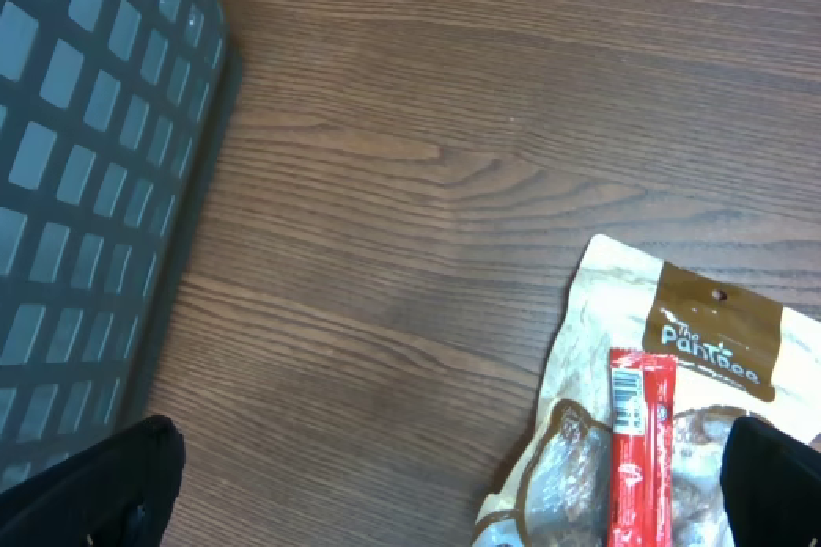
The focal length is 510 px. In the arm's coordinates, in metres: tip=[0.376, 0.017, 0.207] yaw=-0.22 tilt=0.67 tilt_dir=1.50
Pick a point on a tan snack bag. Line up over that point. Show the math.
Tan snack bag: pixel (766, 363)
Going straight down, the gripper lands at: (487, 397)
Error right in the picture ≈ 0.150 m
Error up in the picture ≈ 0.019 m
Picture right, in the arm's axes = (cos(yaw), sin(yaw)) = (cos(-0.22), sin(-0.22)) = (0.976, -0.218)
Picture up, in the arm's axes = (-sin(yaw), cos(yaw)) = (0.218, 0.976)
Move = error right * picture right + error up * picture up = 0.150 * (0.976, -0.218) + 0.019 * (0.218, 0.976) = (0.151, -0.014) m
Goal = tip + move = (0.376, 0.017) + (0.151, -0.014) = (0.527, 0.003) m
Distance to move = sqrt(0.151^2 + (-0.014)^2) = 0.152 m
Already lined up (within 0.02 m)? 0.152 >= 0.02, so no
